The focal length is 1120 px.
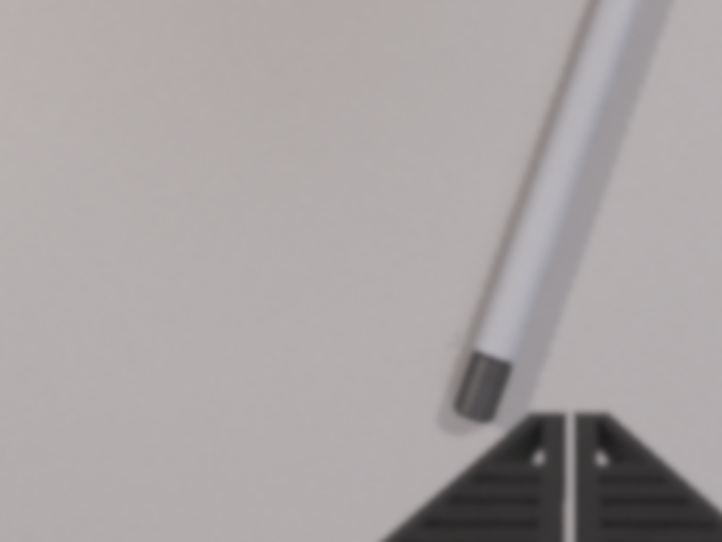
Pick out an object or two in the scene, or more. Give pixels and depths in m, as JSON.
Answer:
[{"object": "pen", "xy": [574, 136], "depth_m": 0.212}]

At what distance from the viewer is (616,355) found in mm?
219

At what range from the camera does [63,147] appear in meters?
0.235

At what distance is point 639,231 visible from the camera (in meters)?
0.219

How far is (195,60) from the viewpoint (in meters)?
0.232

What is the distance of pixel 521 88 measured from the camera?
0.731 ft
